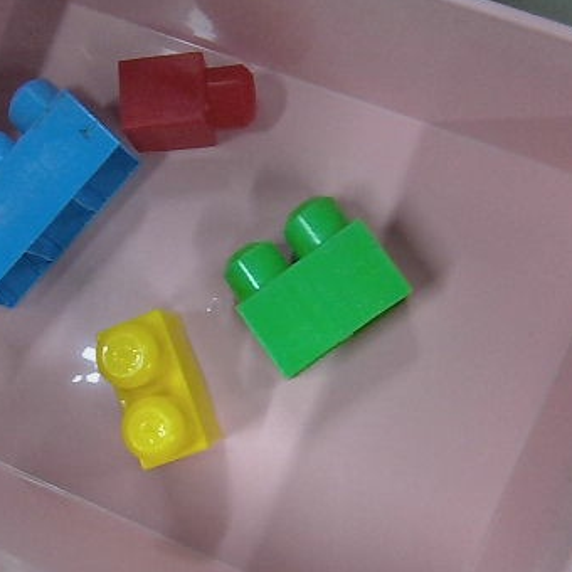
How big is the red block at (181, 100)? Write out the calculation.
Physical span ≈ 5.9 cm
Edges: (119, 107), (255, 93)
Span in pixels = √((255 − 119)² + (107 − 93)²) = 137 px
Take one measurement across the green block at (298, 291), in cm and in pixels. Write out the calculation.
Physical span ≈ 6.2 cm
Edges: (250, 327), (372, 237)
Span in pixels = √((372 − 250)² + (327 − 237)²) = 152 px
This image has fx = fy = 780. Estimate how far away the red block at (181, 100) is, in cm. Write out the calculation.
Depth = focal length × physical span / span in pixels = 780 × 5.9 / 137 = 33.6 cm
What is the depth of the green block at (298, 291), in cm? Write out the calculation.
Depth = focal length × physical span / span in pixels = 780 × 6.2 / 152 = 31.8 cm
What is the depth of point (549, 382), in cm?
33.8
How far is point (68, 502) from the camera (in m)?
0.372
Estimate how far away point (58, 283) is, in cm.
37.7
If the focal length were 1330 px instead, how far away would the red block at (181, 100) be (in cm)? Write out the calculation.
Depth = focal length × physical span / span in pixels = 1330 × 5.9 / 137 = 57.3 cm
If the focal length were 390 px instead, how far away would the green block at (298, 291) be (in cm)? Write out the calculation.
Depth = focal length × physical span / span in pixels = 390 × 6.2 / 152 = 15.9 cm
